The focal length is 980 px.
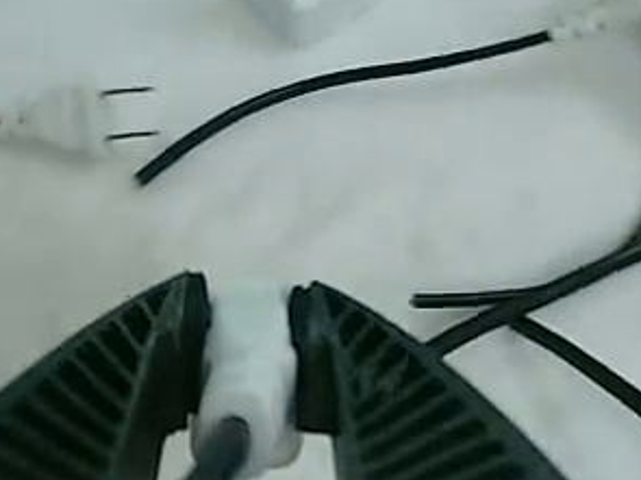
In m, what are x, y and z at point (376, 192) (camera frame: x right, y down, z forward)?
(0.016, -0.013, 0.271)

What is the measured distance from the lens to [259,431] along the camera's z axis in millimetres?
119

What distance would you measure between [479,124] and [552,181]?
0.026 metres

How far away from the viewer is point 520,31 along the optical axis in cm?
29.7

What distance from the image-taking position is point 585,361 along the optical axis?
24.5 cm

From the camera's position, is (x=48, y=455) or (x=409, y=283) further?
(x=409, y=283)

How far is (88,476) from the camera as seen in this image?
0.096 metres

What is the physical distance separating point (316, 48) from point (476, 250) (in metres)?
0.079

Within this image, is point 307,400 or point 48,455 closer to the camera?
point 48,455

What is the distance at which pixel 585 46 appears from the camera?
295mm

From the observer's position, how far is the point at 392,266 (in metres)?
0.261

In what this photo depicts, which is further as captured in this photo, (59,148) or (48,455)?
(59,148)

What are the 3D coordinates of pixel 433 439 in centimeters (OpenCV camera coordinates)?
(1.1, 2.0, 10.2)

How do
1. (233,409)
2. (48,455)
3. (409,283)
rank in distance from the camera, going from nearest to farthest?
(48,455), (233,409), (409,283)

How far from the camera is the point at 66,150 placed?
0.274 meters

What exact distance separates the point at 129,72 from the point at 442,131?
0.307ft

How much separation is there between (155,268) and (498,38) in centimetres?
12.5

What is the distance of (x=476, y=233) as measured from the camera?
0.873 ft

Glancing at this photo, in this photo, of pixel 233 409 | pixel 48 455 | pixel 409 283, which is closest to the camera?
pixel 48 455

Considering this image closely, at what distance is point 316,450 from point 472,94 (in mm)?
114

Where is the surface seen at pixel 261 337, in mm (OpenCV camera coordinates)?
(-8, 13, 128)

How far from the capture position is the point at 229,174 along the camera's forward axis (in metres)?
0.272

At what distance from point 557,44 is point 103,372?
0.723 ft
